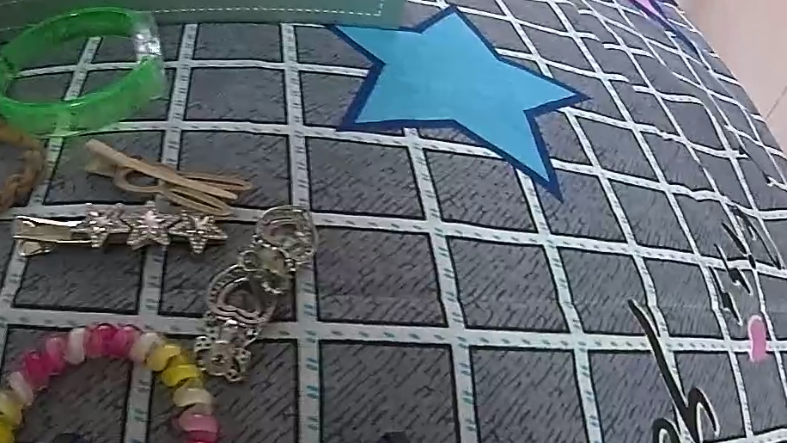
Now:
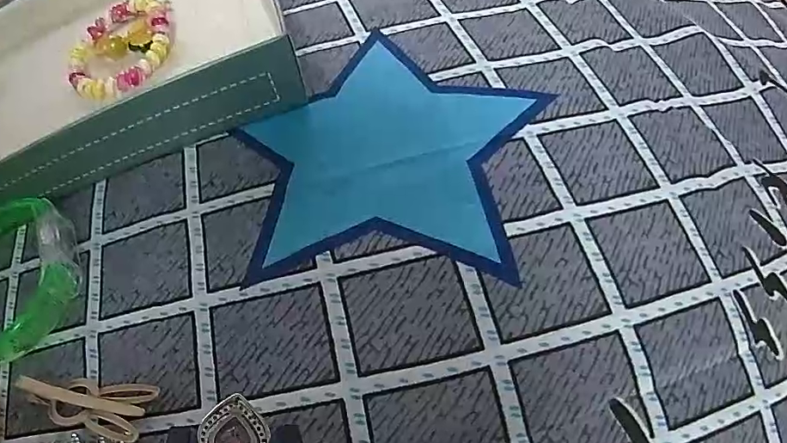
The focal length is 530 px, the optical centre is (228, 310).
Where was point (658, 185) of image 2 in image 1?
[658, 180]
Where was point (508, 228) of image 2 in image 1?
[553, 162]
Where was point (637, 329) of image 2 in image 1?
[644, 260]
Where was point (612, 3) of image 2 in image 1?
[636, 60]
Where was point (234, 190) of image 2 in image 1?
[330, 63]
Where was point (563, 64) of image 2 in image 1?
[596, 82]
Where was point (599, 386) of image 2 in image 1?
[621, 287]
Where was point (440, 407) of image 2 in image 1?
[507, 262]
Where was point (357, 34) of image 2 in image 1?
[438, 2]
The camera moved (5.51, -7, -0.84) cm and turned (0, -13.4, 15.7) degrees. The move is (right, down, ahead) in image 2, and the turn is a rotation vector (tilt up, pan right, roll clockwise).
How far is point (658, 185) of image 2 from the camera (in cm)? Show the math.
Match in image 1: (658, 180)
Lens distortion: too large to triangulate
Estimated depth: about 13.5 cm
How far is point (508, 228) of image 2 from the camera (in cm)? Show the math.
Match in image 1: (553, 162)
Lens distortion: too large to triangulate
Estimated depth: about 15.1 cm
